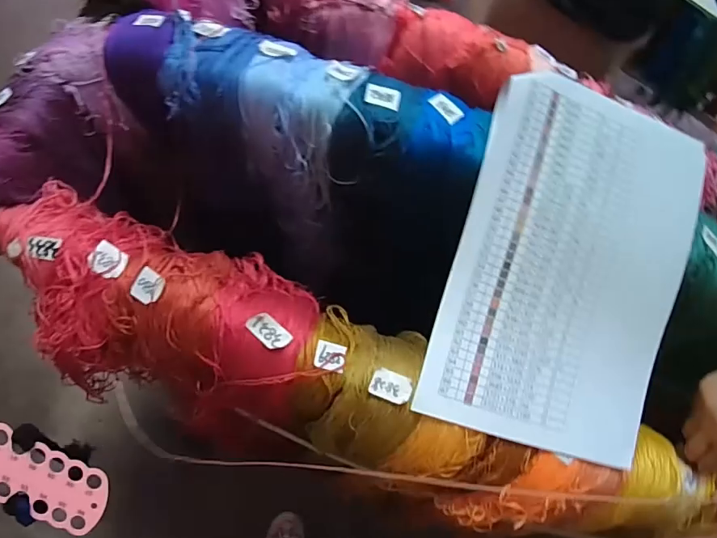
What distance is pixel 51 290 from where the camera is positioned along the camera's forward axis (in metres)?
0.339

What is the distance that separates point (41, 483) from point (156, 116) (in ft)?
1.096

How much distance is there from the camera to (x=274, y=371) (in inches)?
13.75

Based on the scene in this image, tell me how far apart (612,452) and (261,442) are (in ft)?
2.222

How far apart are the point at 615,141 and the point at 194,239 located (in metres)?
0.479

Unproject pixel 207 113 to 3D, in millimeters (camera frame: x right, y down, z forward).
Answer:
(-129, -136, 405)

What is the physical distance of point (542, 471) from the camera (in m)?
0.363

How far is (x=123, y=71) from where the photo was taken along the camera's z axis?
397mm

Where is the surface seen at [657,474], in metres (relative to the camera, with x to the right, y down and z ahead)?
(0.277, 0.181, 0.365)

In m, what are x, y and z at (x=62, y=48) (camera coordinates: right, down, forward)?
(-0.268, -0.208, 0.370)

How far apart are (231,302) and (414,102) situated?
21.7 centimetres

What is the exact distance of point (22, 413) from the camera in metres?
1.169

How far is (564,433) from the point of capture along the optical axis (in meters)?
0.364

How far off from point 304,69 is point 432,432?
12.25 inches

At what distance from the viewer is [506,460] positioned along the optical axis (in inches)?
14.33

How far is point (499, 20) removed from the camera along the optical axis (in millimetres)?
881

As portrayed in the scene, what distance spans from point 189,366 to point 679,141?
18.45 inches

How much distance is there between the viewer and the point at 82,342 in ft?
1.142
